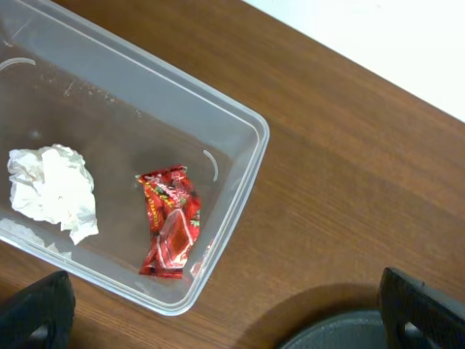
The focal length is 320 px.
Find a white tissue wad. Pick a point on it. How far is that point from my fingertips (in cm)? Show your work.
Where the fingertips would meet: at (225, 286), depth: about 9.5 cm
White tissue wad: at (51, 197), depth: about 29.7 cm
Forward = object depth - fingertip depth = 29.7 - 9.5 = 20.2 cm
Right of the fingertips: about -16.7 cm
Down from the fingertips: about -1.3 cm
Distance = sqrt(forward^2 + right^2 + down^2) = sqrt(20.2^2 + (-16.7)^2 + (-1.3)^2) = 26.2 cm
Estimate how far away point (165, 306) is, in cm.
28.5
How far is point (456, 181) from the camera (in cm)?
44.2
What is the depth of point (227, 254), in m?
0.349
